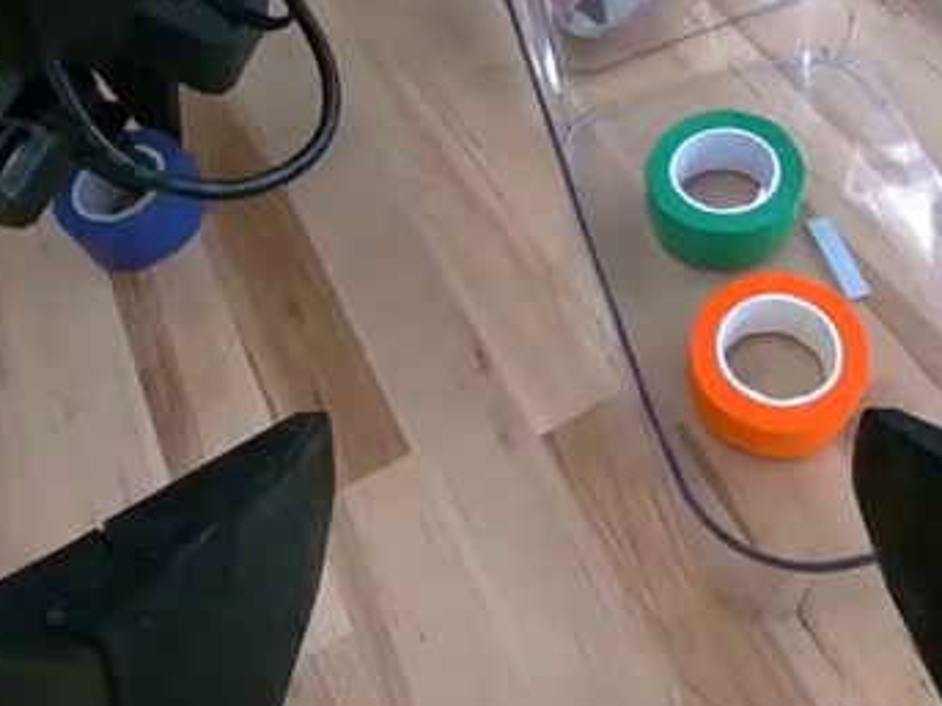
**Cropping away the half of the image without the blue tape roll at (133, 232), which half would be kept, left or right? Answer in JSON.**
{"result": "left"}

**From the camera's point of view, which way should the gripper move to get away from the green roll at (731, 237), left or right? Answer in JSON.**
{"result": "left"}

**Starting your eye at the blue tape roll at (133, 232) in the image and moving it to the green roll at (731, 237), does your gaze move left or right? Answer in JSON.**
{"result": "right"}

